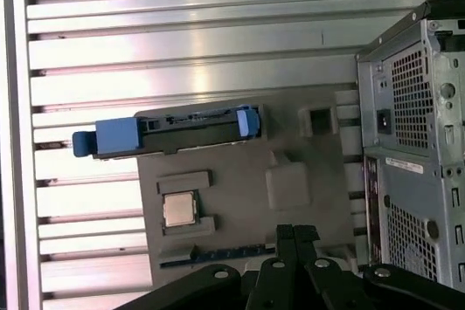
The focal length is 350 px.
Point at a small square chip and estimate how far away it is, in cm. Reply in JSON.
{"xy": [179, 210], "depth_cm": 35.6}
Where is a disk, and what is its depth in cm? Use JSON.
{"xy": [170, 133], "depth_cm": 22.2}
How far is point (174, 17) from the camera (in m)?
0.383
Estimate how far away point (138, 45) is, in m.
0.380
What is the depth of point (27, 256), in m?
0.367
